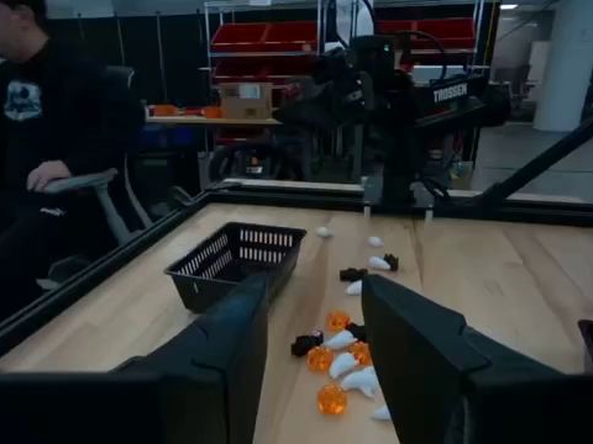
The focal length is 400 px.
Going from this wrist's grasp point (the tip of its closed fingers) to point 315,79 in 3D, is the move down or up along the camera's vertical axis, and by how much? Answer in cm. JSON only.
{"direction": "up", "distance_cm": 23.9}

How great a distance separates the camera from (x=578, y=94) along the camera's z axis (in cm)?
436.7

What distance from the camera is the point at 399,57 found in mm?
667

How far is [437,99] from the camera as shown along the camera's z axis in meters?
0.701

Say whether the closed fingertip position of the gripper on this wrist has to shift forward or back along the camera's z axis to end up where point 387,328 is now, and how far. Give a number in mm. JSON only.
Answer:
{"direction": "back", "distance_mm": 19}

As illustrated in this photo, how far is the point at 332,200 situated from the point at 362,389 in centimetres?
47.6

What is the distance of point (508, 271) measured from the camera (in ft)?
1.719

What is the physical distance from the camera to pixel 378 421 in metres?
0.298

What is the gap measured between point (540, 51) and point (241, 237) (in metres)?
5.130

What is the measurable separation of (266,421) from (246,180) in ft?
2.237

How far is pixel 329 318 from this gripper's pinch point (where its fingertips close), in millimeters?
320

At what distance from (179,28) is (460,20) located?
120.56 inches

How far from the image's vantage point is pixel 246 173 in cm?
276.7

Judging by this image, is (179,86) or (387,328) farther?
(179,86)

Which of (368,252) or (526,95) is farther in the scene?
(526,95)

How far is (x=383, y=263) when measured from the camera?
0.530 m

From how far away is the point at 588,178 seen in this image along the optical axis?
11.477 feet

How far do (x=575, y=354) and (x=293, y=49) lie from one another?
429.3 centimetres

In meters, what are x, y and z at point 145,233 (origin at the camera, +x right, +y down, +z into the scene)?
(-0.234, 0.018, 0.613)

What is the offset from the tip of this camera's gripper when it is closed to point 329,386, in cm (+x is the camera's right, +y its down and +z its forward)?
(1.9, 11.4, 21.4)

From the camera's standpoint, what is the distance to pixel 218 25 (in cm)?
424.1

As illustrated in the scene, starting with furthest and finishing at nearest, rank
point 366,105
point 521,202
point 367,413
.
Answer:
1. point 521,202
2. point 366,105
3. point 367,413

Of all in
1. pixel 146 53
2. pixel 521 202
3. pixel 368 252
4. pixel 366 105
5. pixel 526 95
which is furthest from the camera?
pixel 526 95

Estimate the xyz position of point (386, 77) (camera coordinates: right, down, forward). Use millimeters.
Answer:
(141, -229, 634)

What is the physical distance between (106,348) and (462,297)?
384 mm

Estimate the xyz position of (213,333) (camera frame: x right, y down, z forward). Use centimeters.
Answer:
(-1.5, 2.0, 6.9)

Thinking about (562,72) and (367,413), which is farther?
(562,72)
